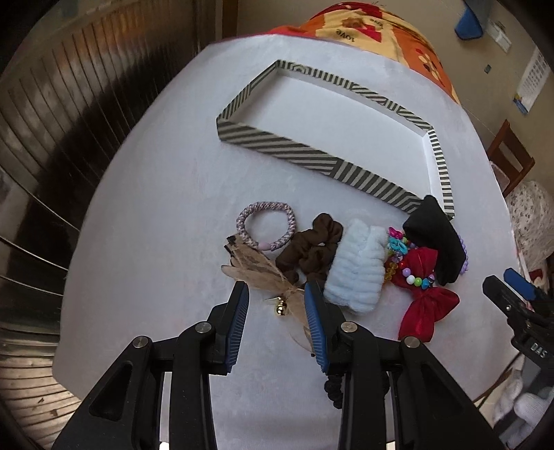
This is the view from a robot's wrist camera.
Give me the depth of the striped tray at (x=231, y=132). ~22.7 cm
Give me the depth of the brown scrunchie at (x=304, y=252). ~18.6 cm
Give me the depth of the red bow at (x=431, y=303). ~17.8 cm
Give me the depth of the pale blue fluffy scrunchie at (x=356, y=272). ~16.4 cm
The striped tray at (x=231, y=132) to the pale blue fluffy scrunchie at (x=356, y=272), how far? ~20.2 cm
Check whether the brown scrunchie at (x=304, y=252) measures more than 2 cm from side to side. Yes
